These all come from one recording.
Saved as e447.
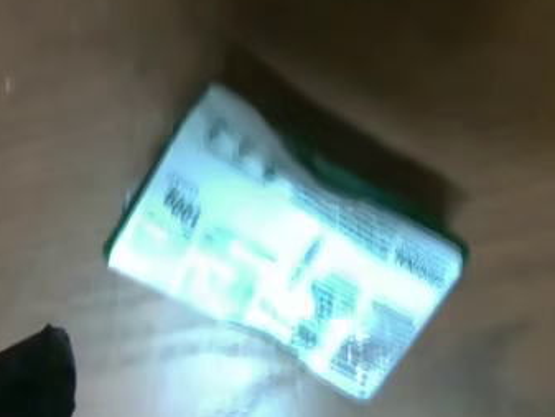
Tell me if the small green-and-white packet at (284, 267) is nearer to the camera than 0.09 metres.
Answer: no
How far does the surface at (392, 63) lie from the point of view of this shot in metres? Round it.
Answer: 0.16 metres
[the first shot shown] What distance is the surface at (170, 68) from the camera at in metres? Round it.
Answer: 0.16 metres
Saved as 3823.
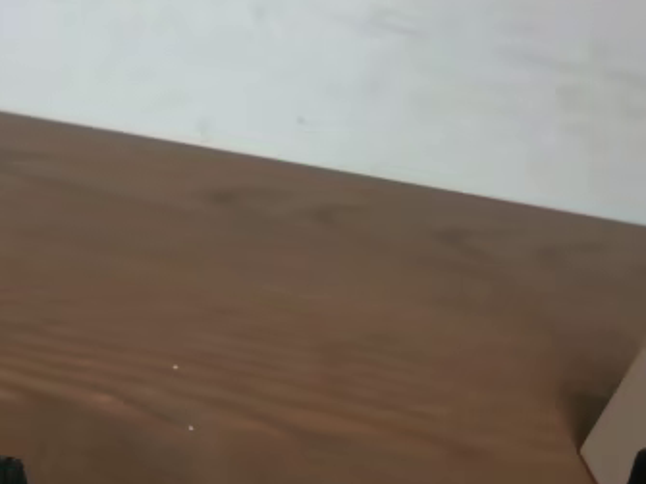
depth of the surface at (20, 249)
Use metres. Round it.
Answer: 0.41 metres
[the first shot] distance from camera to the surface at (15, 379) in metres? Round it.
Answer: 0.08 metres
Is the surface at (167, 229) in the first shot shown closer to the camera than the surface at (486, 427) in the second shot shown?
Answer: yes
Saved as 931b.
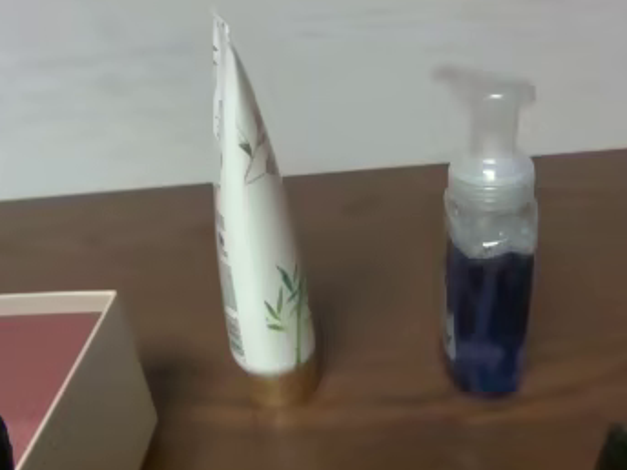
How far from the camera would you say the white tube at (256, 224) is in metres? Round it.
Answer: 0.29 metres
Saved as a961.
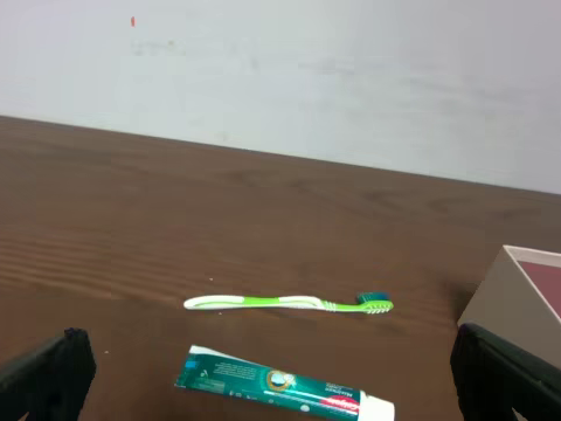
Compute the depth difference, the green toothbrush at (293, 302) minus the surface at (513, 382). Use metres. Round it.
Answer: 0.27 metres
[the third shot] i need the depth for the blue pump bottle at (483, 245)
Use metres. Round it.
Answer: 0.29 metres
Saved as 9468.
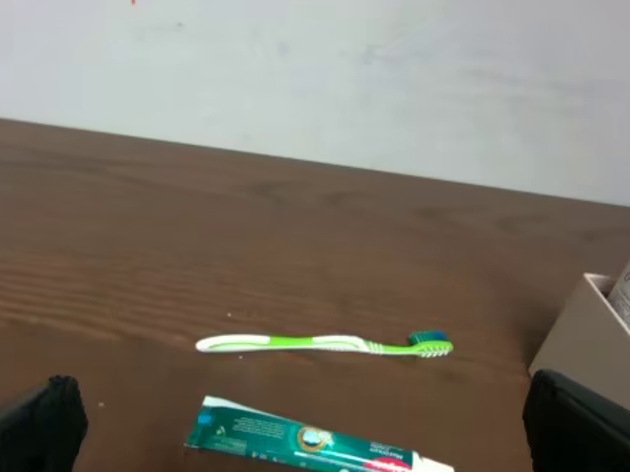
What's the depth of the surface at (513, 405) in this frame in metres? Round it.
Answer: 0.32 metres
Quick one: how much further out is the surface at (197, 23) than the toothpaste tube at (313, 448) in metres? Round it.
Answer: 0.27 metres
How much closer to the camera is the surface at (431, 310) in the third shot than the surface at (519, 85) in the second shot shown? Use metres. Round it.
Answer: 0.18 metres
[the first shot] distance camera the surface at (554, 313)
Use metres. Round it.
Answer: 0.18 metres
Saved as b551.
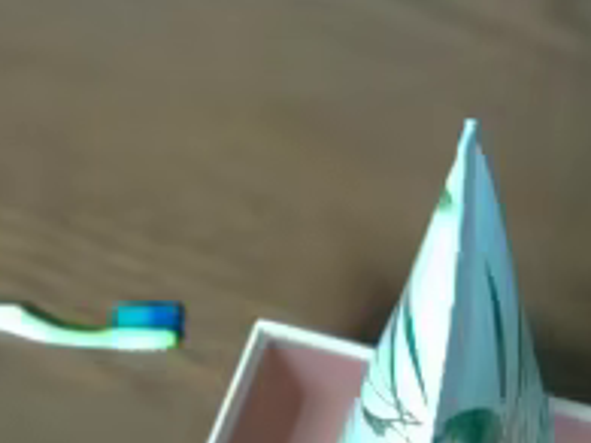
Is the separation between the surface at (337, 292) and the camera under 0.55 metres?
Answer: yes
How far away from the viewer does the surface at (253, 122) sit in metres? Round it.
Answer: 0.48 metres
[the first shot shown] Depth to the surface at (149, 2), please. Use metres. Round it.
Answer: 0.16 metres
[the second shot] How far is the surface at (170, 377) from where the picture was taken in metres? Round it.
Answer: 0.34 metres
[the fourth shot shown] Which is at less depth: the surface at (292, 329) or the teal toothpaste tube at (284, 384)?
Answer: the teal toothpaste tube at (284, 384)
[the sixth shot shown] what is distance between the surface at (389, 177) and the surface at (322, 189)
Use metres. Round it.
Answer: 0.03 metres
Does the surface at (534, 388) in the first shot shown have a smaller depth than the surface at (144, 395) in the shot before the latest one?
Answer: yes
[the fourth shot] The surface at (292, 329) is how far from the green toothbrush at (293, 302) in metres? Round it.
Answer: 0.03 metres
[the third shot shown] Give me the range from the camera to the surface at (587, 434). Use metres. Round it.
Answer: 0.30 metres
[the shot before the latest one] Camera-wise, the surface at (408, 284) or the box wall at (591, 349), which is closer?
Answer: the box wall at (591, 349)
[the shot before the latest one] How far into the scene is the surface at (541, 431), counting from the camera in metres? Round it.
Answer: 0.09 metres
